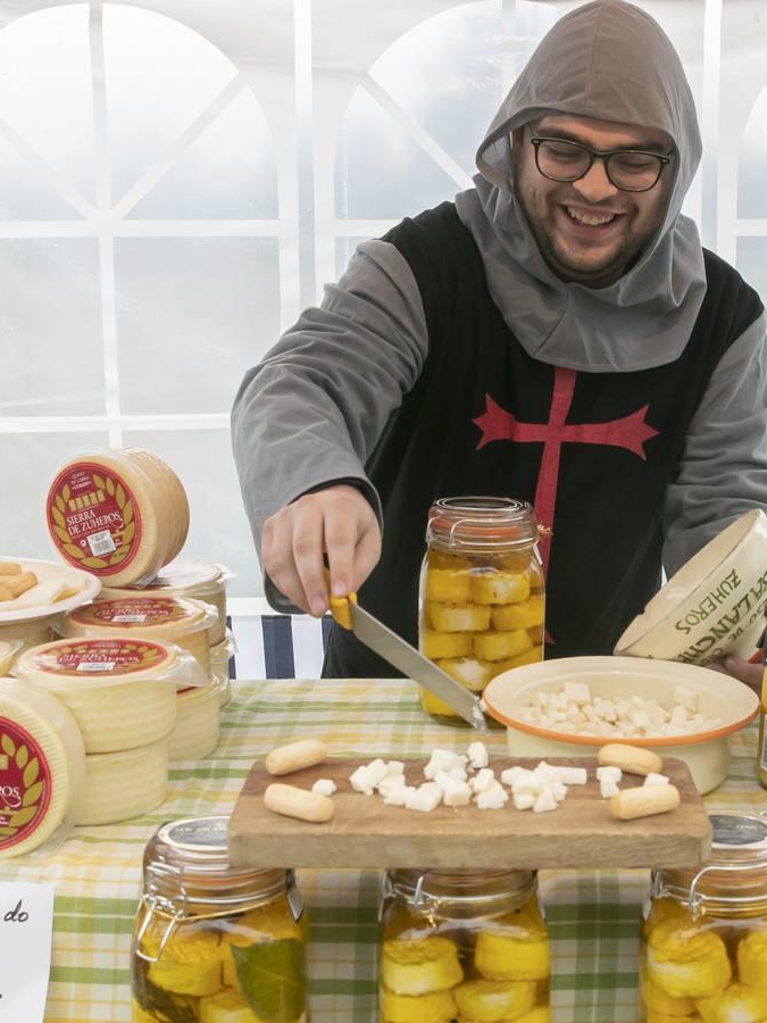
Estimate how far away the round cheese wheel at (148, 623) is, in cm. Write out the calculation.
Edges: (64, 618), (211, 653)
Physical span ≈ 18.5 cm
Apparent span = sqrt((211 - 64)^2 + (653 - 618)^2) = 151 px
Focal length ≈ 1260 px
Distance = focal length * physical span / apparent span = 1260 * 18.5 / 151 = 154.4 cm
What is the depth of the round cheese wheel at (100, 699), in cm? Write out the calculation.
Edges: (16, 662), (193, 662)
Physical span ≈ 18.9 cm
Apparent span = 193 - 16 = 177 px
Distance = focal length * physical span / apparent span = 1260 * 18.9 / 177 = 134.5 cm
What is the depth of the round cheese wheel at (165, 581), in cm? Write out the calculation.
Edges: (119, 588), (221, 642)
Physical span ≈ 15.8 cm
Apparent span = sqrt((221 - 119)^2 + (642 - 588)^2) = 115 px
Distance = focal length * physical span / apparent span = 1260 * 15.8 / 115 = 173.1 cm
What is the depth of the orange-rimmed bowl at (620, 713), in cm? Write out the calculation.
Edges: (483, 690), (732, 741)
Physical span ≈ 29.8 cm
Apparent span = sqrt((732 - 483)^2 + (741 - 690)^2) = 254 px
Distance = focal length * physical span / apparent span = 1260 * 29.8 / 254 = 147.8 cm
